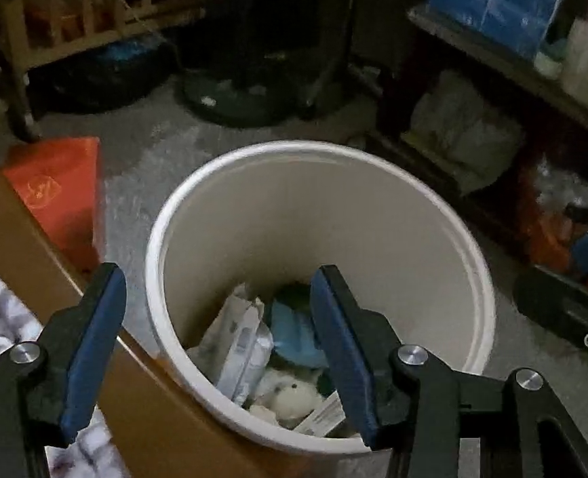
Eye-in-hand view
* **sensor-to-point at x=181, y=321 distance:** 397 millimetres
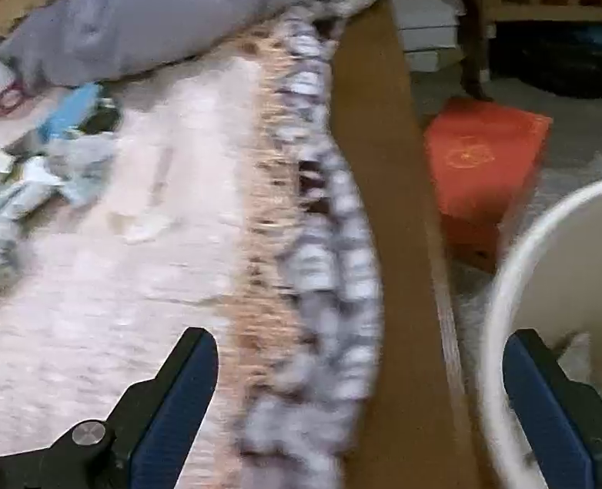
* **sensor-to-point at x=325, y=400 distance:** 206 millimetres
